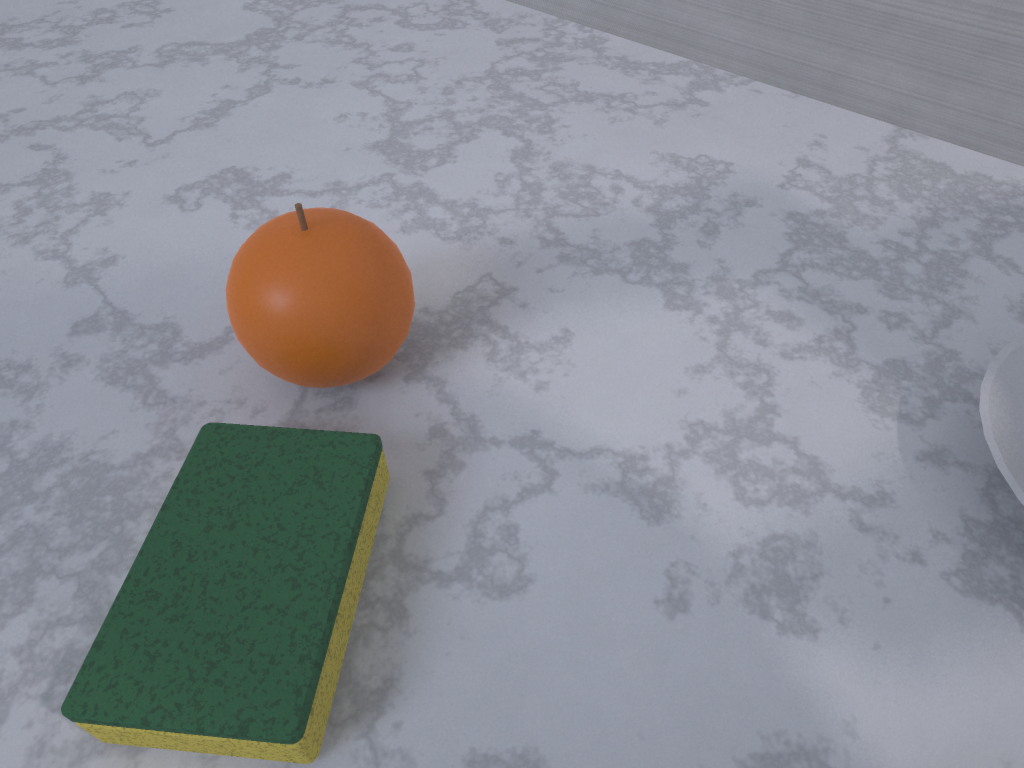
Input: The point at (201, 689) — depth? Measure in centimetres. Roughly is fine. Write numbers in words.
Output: nineteen centimetres
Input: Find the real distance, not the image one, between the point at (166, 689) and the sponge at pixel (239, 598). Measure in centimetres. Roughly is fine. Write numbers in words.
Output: three centimetres
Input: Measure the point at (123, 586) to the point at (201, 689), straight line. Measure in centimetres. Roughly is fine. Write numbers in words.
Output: four centimetres
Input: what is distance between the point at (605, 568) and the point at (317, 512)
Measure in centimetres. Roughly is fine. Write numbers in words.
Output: ten centimetres
